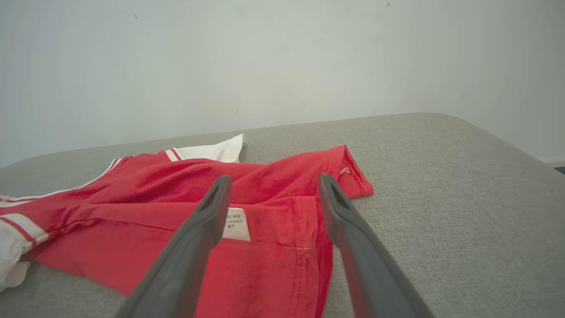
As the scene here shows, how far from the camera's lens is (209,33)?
0.513 meters

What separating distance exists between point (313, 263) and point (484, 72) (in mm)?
722

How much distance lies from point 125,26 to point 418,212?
714mm

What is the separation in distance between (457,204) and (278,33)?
20.08 inches

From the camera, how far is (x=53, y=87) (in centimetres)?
57.3

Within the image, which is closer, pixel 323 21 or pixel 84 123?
pixel 323 21

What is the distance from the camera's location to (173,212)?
0.187 m

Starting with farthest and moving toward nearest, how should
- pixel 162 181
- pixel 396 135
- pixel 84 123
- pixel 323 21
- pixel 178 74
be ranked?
pixel 84 123 > pixel 178 74 > pixel 323 21 > pixel 396 135 > pixel 162 181

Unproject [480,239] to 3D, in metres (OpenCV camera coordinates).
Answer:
(0.171, 0.056, 0.183)

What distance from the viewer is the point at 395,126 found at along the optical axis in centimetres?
38.6

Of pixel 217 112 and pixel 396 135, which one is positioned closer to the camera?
pixel 396 135

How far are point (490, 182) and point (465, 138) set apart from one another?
4.80 inches

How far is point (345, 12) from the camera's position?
49.1cm

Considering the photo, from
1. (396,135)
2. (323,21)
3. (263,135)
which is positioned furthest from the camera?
(323,21)

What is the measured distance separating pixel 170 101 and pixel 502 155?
711mm

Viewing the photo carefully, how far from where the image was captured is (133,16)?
491mm

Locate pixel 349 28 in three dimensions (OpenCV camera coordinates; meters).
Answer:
(0.156, -0.349, 0.507)

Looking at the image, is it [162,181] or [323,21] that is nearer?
[162,181]

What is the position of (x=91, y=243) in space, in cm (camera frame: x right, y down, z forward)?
(-17.8, 6.3, 19.3)

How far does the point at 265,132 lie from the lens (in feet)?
1.362

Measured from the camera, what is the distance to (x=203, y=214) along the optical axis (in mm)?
85

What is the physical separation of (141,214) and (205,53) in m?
0.490

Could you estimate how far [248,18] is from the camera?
49.8cm
